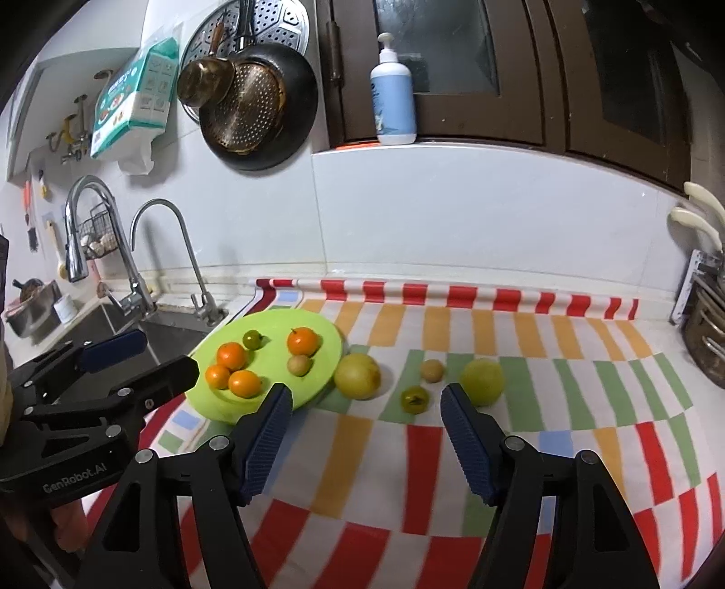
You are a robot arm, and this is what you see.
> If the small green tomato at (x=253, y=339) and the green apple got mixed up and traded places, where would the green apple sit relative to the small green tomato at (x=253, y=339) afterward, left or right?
left
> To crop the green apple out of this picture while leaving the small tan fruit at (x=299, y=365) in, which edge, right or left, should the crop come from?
right
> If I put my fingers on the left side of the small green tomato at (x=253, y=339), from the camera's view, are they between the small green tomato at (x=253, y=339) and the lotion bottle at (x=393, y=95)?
no
